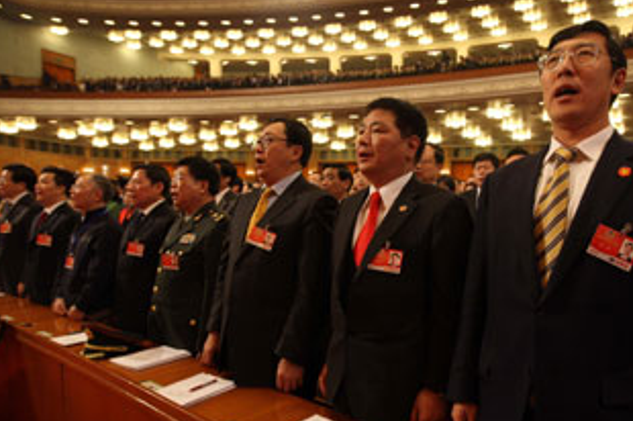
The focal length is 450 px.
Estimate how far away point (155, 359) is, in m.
1.647
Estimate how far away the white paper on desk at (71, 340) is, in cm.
176.4
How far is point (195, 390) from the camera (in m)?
1.396
